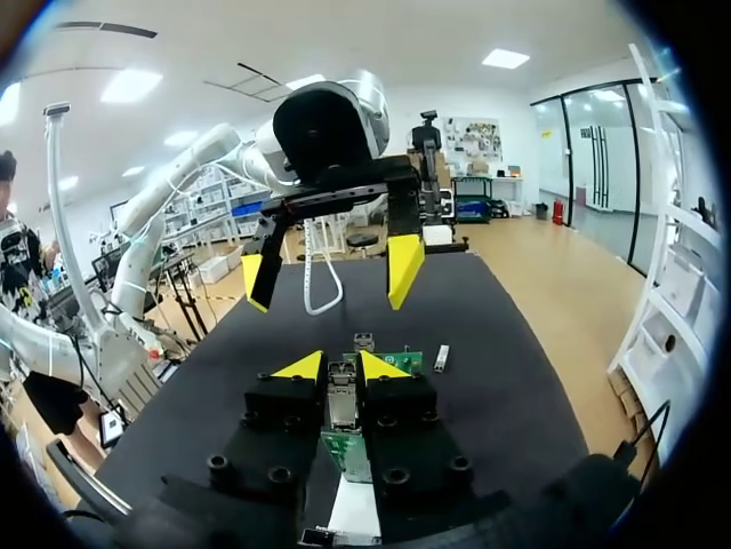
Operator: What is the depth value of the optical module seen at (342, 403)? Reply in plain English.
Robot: From where the picture was taken, the optical module seen at (342, 403) is about 0.11 meters away.
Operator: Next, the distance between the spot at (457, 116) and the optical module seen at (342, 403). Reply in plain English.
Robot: A string stretched from the spot at (457, 116) to the optical module seen at (342, 403) would measure 4.55 meters.
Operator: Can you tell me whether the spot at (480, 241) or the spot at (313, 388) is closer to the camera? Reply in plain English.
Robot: Comparing how far the spot at (480, 241) and the spot at (313, 388) are from the camera, the nearer is the spot at (313, 388).
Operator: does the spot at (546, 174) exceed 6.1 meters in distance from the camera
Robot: no
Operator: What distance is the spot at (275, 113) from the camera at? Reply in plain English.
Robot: The estimated depth of the spot at (275, 113) from the camera is 0.15 meters.
